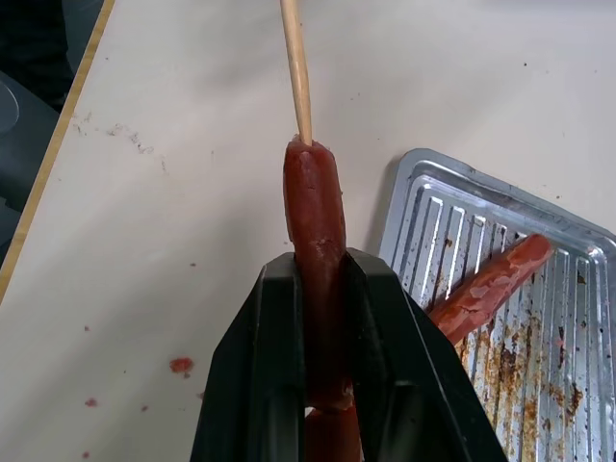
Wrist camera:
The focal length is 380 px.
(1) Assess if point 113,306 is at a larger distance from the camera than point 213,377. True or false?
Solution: True
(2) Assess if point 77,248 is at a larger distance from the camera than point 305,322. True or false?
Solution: True
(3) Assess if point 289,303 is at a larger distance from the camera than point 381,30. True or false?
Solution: False
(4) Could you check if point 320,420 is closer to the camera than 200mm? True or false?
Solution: True
